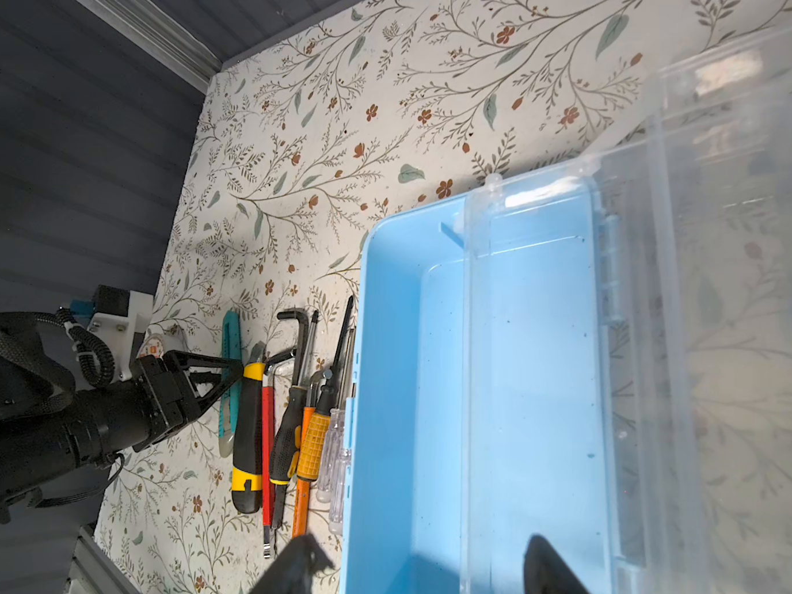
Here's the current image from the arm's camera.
Which way, left or right, should you tell someone standing behind the camera and facing the same way to turn so the teal utility knife @ x=232, y=330 is straight ahead? Answer: left
Measuring distance in pixels from the image's bottom edge, which of the teal utility knife @ x=232, y=330 or the yellow-black knife @ x=247, y=442 is farther? Answer: the teal utility knife
Pushing the teal utility knife @ x=232, y=330 rightward: does that bring it nearer the image centre? Answer: yes
